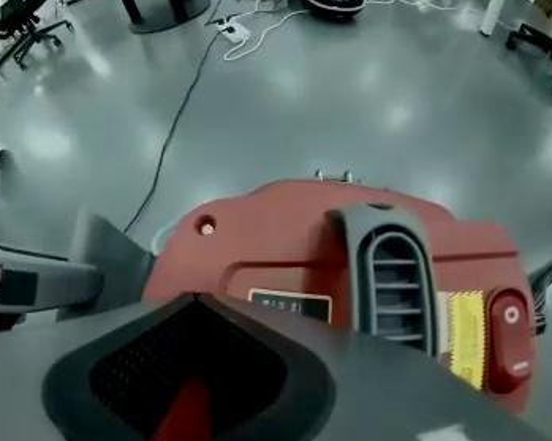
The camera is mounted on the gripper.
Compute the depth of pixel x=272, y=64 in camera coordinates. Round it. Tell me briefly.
Relative to the camera, pixel x=272, y=64 sits at a depth of 76 cm.

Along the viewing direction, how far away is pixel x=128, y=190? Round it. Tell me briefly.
Measured from the camera, pixel x=128, y=190 is 58 cm away.

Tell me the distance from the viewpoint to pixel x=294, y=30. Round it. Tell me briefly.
Relative to the camera, pixel x=294, y=30 sits at a depth of 85 cm.

